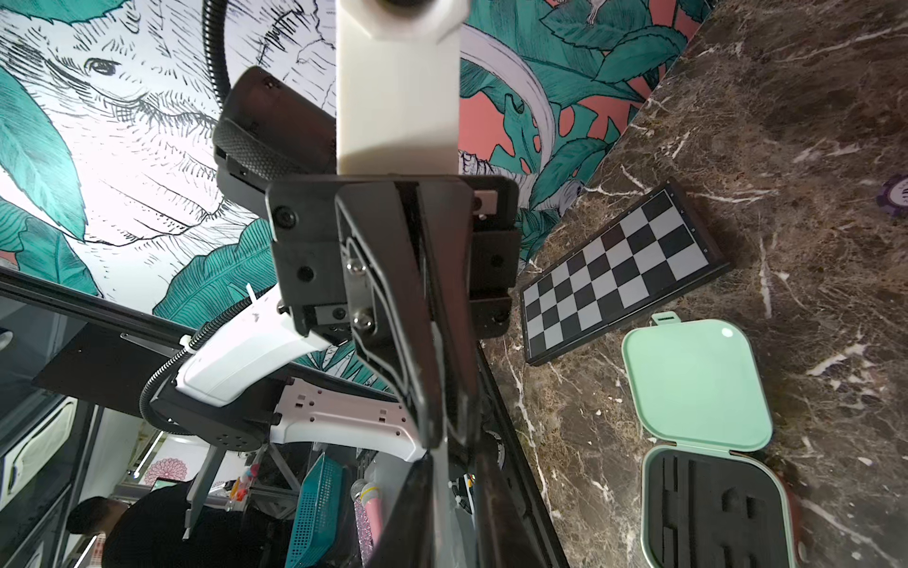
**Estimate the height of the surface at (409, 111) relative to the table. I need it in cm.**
roughly 37.5 cm

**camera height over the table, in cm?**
roughly 38.6 cm

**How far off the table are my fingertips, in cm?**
roughly 32.5 cm

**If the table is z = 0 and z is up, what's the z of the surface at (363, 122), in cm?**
roughly 38.6 cm

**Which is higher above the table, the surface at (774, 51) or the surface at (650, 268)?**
the surface at (650, 268)

